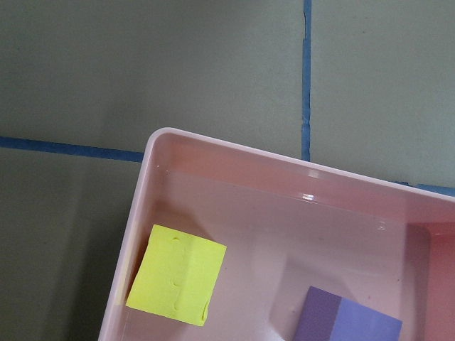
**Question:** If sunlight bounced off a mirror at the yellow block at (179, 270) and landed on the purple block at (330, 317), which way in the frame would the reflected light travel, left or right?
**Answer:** right

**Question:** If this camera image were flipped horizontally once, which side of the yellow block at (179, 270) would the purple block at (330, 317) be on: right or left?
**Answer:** left

